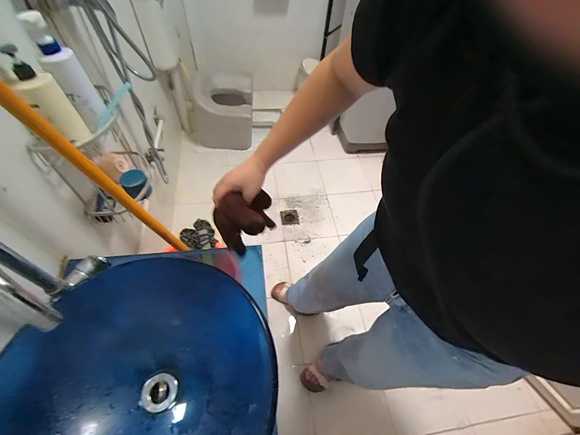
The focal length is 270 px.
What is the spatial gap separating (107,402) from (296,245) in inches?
41.80

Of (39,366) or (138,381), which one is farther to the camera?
(138,381)

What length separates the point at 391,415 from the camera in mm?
1095

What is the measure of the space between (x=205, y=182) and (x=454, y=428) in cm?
156.3

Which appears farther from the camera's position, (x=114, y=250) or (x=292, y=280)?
(x=292, y=280)

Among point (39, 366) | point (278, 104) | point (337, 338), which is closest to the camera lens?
point (39, 366)

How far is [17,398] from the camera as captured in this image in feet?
1.31

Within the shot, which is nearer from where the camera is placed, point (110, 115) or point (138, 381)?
point (138, 381)

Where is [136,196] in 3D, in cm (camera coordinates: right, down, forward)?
(-42.1, -5.7, 75.5)

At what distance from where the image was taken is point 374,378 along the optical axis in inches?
26.98

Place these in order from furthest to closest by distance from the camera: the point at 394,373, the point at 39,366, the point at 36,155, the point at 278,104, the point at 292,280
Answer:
the point at 278,104
the point at 292,280
the point at 394,373
the point at 36,155
the point at 39,366

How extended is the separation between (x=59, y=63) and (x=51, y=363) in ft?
1.78

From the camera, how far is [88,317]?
18.47 inches

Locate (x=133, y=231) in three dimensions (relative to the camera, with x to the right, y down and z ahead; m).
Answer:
(-0.581, 0.053, 1.018)

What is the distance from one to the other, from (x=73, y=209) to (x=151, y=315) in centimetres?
36.3

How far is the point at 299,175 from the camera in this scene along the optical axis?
1.68 metres

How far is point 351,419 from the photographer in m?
1.08

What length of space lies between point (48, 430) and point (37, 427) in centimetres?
1.5

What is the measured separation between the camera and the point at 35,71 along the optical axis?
0.51 m

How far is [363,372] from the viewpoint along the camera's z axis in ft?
2.38

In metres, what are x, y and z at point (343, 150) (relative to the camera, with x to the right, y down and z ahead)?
(0.346, -0.438, 1.793)

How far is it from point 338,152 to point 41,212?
60.15 inches

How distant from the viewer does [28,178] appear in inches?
20.98
